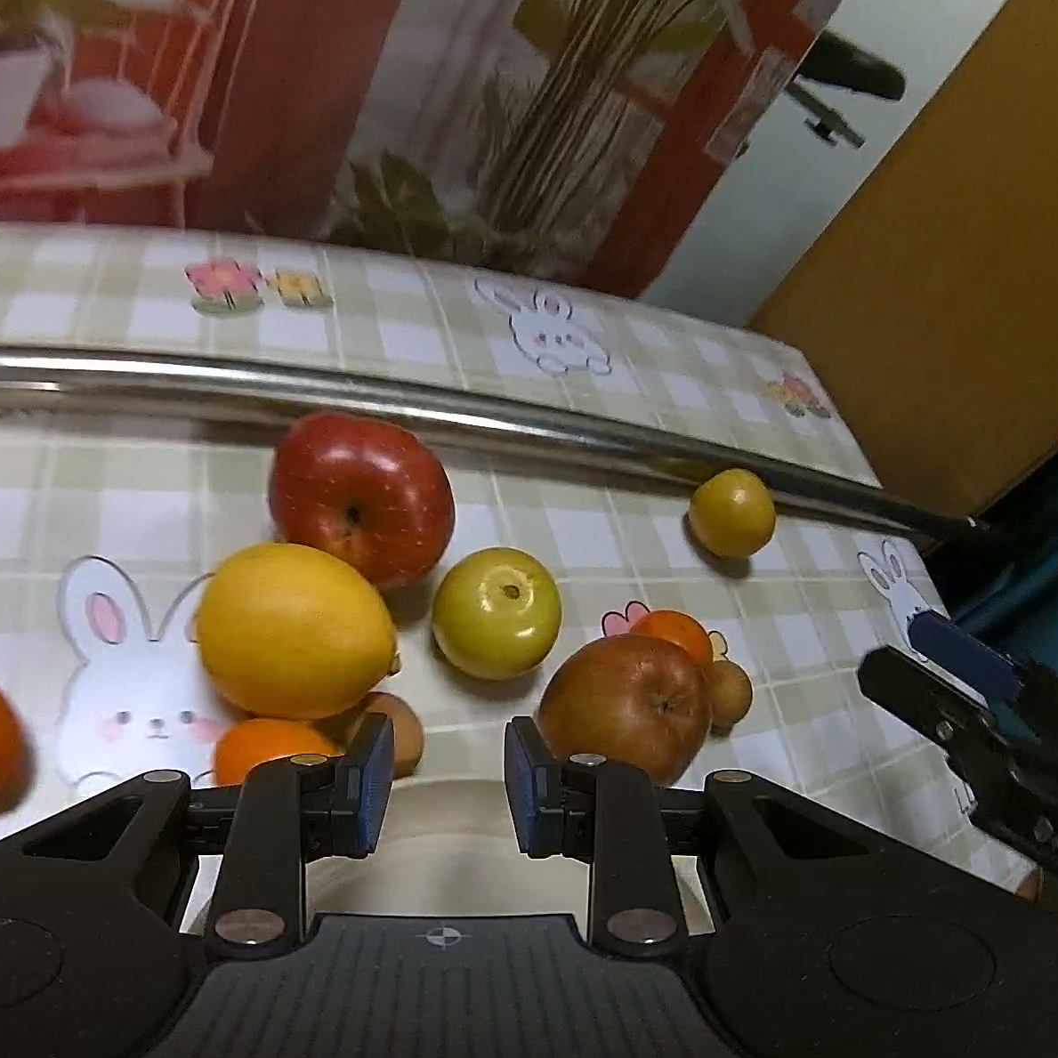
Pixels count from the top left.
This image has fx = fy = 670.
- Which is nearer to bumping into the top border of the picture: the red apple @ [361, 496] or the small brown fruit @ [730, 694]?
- The red apple.
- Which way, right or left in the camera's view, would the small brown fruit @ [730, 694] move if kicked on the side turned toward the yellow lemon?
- Right.
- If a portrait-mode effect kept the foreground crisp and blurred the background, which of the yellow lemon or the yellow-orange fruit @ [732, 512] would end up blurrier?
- The yellow-orange fruit.
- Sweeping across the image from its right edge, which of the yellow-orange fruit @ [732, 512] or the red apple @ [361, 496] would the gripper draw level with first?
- The yellow-orange fruit.
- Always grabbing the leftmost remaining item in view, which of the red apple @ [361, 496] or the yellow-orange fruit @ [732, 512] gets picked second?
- The yellow-orange fruit.
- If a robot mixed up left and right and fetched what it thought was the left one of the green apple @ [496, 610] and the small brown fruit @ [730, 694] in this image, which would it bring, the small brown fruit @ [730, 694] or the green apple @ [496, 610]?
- The small brown fruit.
